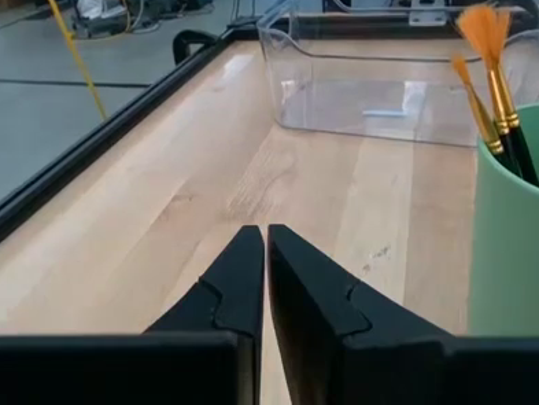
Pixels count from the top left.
Judging by the camera image, is 'the gripper is not to the left of the brush handle at pixel (514, 135)' false or true?

false

If the thin brush at pixel (479, 110) slid a bit leftward in the camera's view, would the room between it and the gripper become larger or smaller?

smaller

